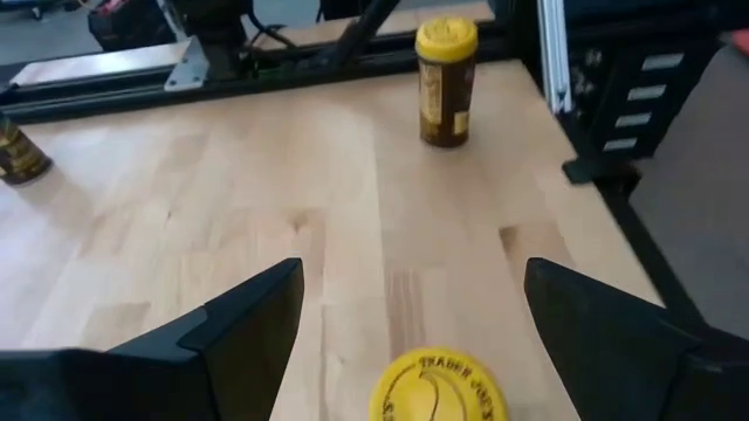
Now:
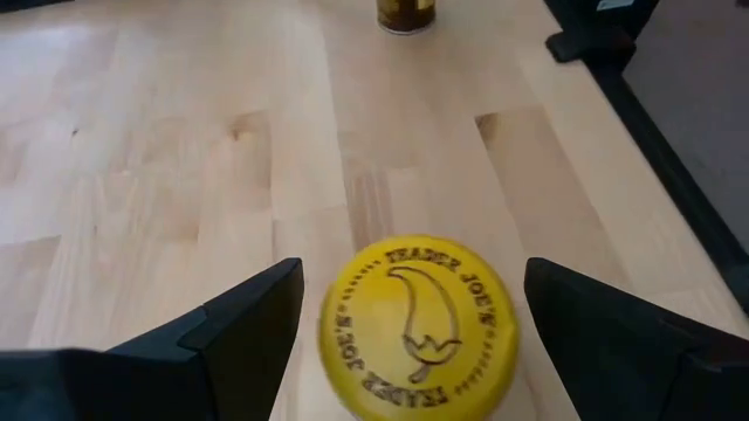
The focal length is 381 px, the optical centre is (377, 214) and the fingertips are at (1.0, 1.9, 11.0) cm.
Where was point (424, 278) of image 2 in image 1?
[445, 383]
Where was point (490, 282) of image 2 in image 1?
[491, 388]
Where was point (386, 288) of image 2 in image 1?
[419, 386]
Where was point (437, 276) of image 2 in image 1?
[454, 382]
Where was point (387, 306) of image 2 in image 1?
[419, 402]
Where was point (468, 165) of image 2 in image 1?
[490, 270]
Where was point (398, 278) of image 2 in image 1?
[427, 380]
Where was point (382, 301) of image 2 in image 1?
[415, 395]
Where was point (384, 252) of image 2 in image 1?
[418, 357]
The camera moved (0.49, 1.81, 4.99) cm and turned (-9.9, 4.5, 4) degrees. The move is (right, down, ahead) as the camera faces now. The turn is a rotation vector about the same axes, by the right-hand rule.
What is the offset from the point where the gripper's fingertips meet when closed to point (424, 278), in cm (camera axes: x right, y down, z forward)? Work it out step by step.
In image 1: (445, 383)
Lens distortion: small
Without the rotation = (445, 383) rotated by (9.9, -4.5, -4) degrees = (420, 304)
Disparity in y = 304 − 278 = 26 px
Pixels from centre = 304 − 214 = 90 px
Depth = (focal length × move down − pixels from centre × move ahead) ÷ disparity = (381 × 1.81 − 90 × 4.99) ÷ 26 = (689.61 − 449.1) ÷ 26 = 240.51 ÷ 26 = 9.3 cm
Right of the camera = (x − centre x) × depth ÷ focal length = (424 − 377) × 9.3 ÷ 381 = 1.1 cm
Down from the camera = (y − centre y) × depth ÷ focal length = (278 − 214) × 9.3 ÷ 381 = 1.6 cm
Offset = (right, down, depth) − fingertips = (1.1, 1.6, 9.3) − (1.0, 1.9, 11.0) = (0.1, -0.3, -1.7) cm
Is that point where the fingertips would close? yes
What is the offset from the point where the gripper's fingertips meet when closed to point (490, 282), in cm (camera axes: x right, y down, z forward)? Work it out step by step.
In image 1: (491, 388)
Lens distortion: small
Without the rotation = (491, 388) rotated by (9.9, -4.5, -4) degrees = (462, 304)
Disparity in x = 462 − 490 = -28 px
Pixels from centre = 462 − 377 = 85 px
Depth = (focal length × move right − pixels from centre × move ahead) ÷ disparity = (381 × 0.49 − 85 × 4.99) ÷ (-28) = (186.69 − 424.15) ÷ (-28) = -237.46 ÷ (-28) = 8.5 cm
Right of the camera = (x − centre x) × depth ÷ focal length = (490 − 377) × 8.5 ÷ 381 = 2.5 cm
Down from the camera = (y − centre y) × depth ÷ focal length = (282 − 214) × 8.5 ÷ 381 = 1.5 cm
Offset = (right, down, depth) − fingertips = (2.5, 1.5, 8.5) − (1.0, 1.9, 11.0) = (1.5, -0.4, -2.5) cm
Is that point where the fingertips would close? maybe
